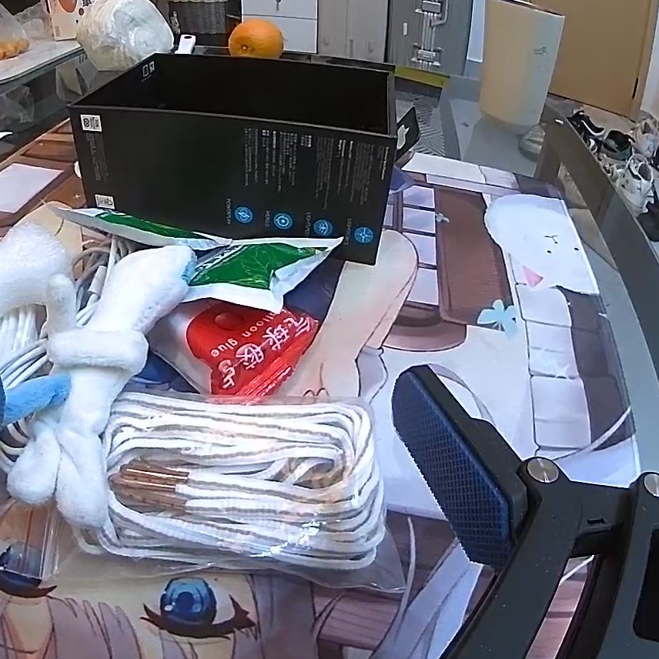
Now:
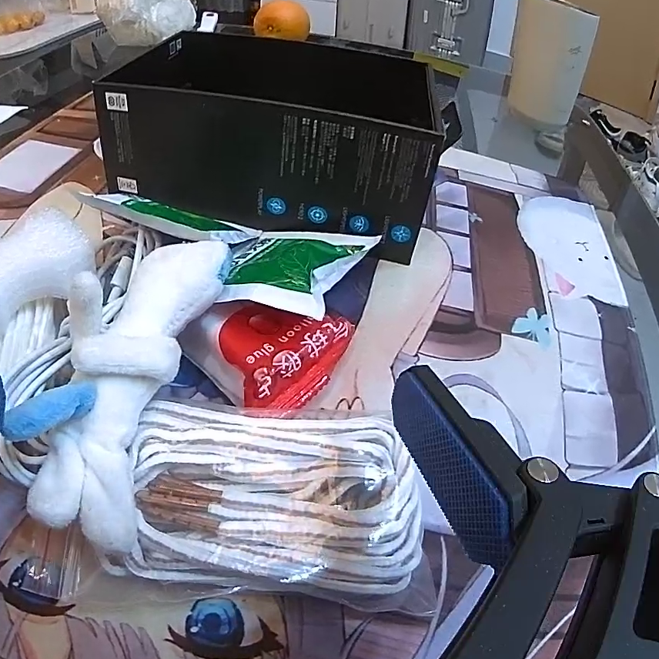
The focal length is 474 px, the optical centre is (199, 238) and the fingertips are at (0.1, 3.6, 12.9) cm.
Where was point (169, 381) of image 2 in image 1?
[138, 373]
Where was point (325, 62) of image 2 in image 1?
[288, 77]
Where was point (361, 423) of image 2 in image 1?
[321, 407]
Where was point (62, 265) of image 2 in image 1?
[41, 274]
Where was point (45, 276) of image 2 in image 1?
[26, 285]
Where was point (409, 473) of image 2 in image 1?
[368, 453]
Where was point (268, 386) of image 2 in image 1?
[232, 376]
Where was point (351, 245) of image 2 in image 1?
[313, 246]
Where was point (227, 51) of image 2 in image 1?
[197, 71]
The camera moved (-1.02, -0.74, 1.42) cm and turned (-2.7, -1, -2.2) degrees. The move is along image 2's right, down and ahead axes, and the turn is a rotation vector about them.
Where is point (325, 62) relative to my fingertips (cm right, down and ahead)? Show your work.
In image 1: (288, 77)
Lens distortion: too large to triangulate
Depth: about 29.3 cm
Right of the camera: about 8.4 cm
Down from the camera: about -11.8 cm
From the fingertips = (right, down, depth) - fingertips = (8.4, -11.8, 29.3) - (0.1, 3.6, 12.9) = (8.3, -15.4, 16.4) cm
Between the fingers? no
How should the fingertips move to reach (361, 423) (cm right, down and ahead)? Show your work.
In image 1: (321, 407)
Lens distortion: too large to triangulate
Depth: about 13.6 cm
Right of the camera: about 5.1 cm
Down from the camera: about 5.8 cm
From the fingertips = (right, down, depth) - fingertips = (5.1, 5.8, 13.6) - (0.1, 3.6, 12.9) = (5.0, 2.2, 0.7) cm
Between the fingers? no
